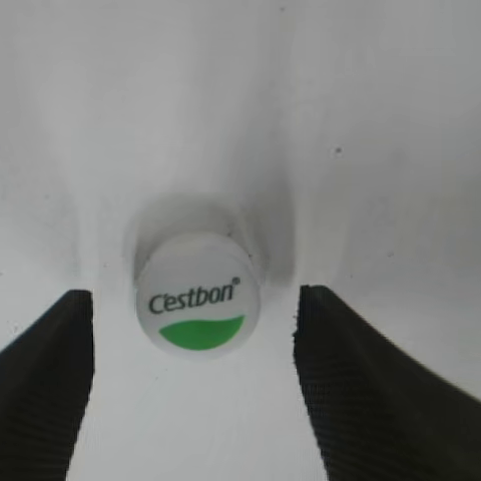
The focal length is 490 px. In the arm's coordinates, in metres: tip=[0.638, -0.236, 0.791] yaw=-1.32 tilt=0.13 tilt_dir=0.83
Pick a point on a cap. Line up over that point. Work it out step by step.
Cap: pixel (196, 293)
Going straight down, the gripper lands at: (196, 325)
Error right in the picture ≈ 0.000 m
Error up in the picture ≈ 0.009 m
Picture right, in the arm's axes = (cos(yaw), sin(yaw)) = (cos(-1.32), sin(-1.32)) = (0.248, -0.969)
Picture up, in the arm's axes = (-sin(yaw), cos(yaw)) = (0.969, 0.248)
Move = error right × picture right + error up × picture up = 0.000 × (0.248, -0.969) + 0.009 × (0.969, 0.248) = (0.009, 0.002) m
Target = tip + move = (0.638, -0.236) + (0.009, 0.002) = (0.647, -0.234) m
Distance to move = √(0.009² + 0.002²) = 0.009 m
Lined up to begin with (within 0.02 m)? 0.009 < 0.02, so yes
